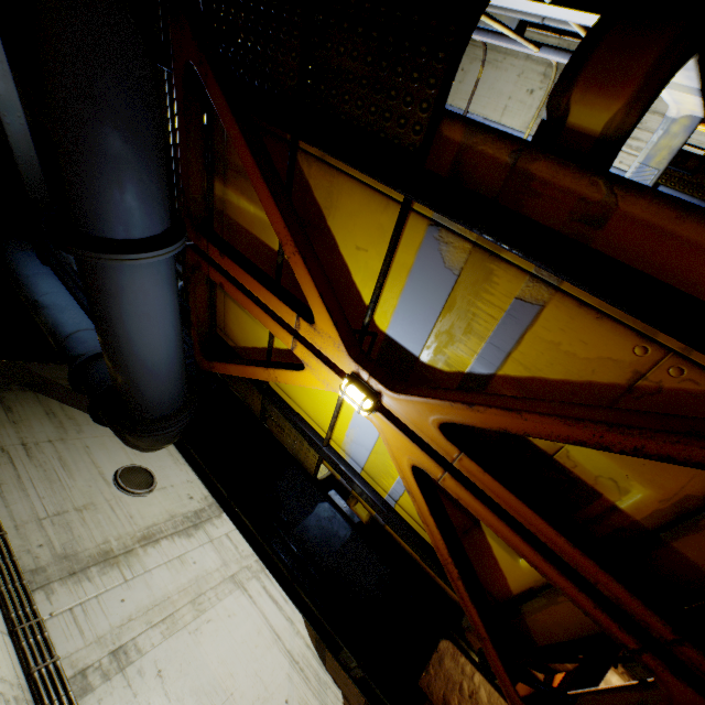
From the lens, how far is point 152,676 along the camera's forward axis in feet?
15.9

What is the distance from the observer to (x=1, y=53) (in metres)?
4.04

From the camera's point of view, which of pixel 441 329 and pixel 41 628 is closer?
pixel 441 329

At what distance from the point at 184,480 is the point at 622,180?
9308 mm

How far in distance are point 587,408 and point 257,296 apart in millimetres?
1730

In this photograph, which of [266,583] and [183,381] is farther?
[266,583]

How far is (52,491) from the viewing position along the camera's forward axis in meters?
6.17

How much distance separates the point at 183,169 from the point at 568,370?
2210 millimetres

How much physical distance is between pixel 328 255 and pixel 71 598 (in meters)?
6.51

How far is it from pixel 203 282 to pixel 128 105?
1216mm

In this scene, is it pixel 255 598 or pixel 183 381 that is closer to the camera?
pixel 183 381

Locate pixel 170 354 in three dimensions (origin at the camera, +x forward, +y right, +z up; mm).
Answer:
(2402, -1242, -11)

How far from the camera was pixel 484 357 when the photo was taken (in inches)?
54.4

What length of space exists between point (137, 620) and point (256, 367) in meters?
5.57

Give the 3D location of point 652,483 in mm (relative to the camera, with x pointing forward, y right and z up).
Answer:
(1146, 975, -424)

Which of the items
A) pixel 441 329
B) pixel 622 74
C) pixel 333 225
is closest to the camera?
pixel 622 74

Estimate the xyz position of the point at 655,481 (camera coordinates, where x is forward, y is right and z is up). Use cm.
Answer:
(114, 98, -42)

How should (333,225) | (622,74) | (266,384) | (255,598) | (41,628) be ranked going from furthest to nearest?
(255,598), (41,628), (266,384), (333,225), (622,74)

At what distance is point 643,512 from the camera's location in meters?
1.20

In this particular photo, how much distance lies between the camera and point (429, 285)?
1427 millimetres

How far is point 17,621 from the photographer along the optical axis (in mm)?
4430

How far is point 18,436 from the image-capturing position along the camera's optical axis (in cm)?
666

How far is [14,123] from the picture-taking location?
443 cm
